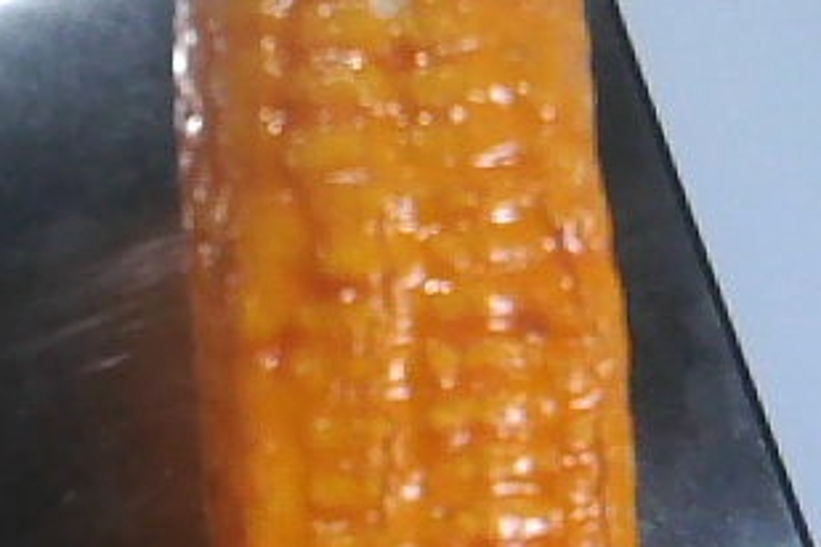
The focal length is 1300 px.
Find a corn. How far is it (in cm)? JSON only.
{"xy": [415, 351], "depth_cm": 9.8}
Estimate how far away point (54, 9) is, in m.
0.174
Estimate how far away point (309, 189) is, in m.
0.100
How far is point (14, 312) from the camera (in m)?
0.165
